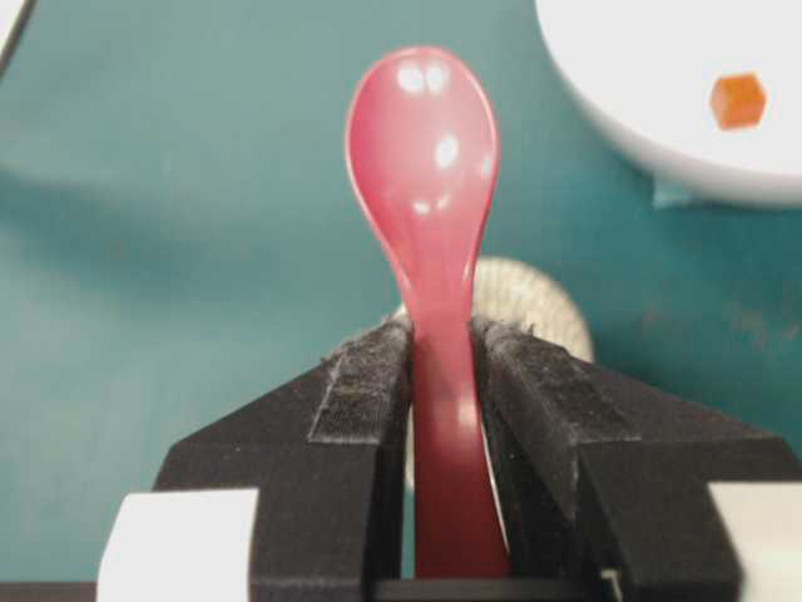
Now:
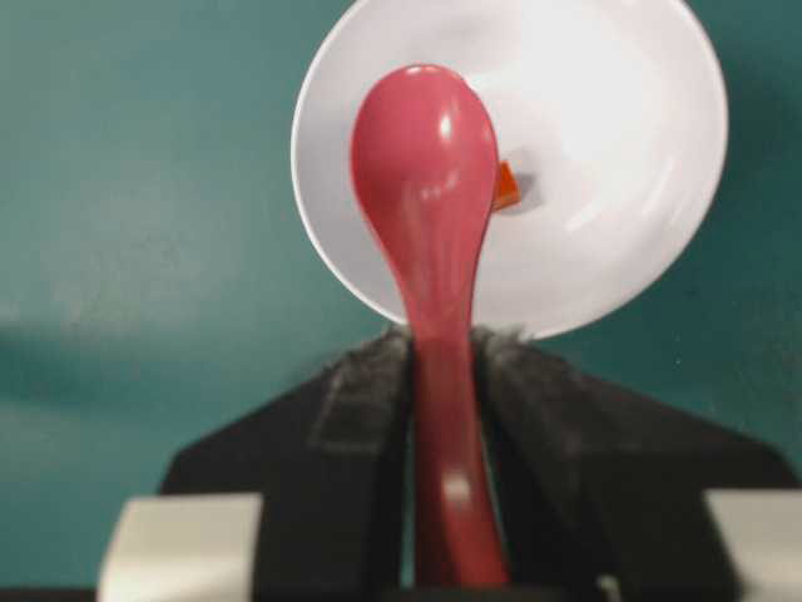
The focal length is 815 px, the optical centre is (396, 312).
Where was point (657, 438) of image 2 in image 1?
on the gripper
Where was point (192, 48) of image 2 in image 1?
out of view
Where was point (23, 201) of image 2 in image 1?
[167, 75]
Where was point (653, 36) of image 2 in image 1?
out of view
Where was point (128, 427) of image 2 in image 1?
[226, 300]
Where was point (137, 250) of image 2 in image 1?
[286, 133]
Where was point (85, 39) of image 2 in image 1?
out of view
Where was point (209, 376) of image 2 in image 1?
[343, 262]
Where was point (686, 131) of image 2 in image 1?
out of view
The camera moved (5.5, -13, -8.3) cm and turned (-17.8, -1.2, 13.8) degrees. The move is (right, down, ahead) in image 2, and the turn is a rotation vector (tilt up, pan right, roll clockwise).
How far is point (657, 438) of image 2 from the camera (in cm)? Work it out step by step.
Same point in image 1: it moves with the camera, so can't triangulate
Depth ≈ 9.1 cm
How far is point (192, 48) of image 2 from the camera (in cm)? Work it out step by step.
Same point in image 1: out of view, so can't triangulate
Depth ≈ 39.9 cm
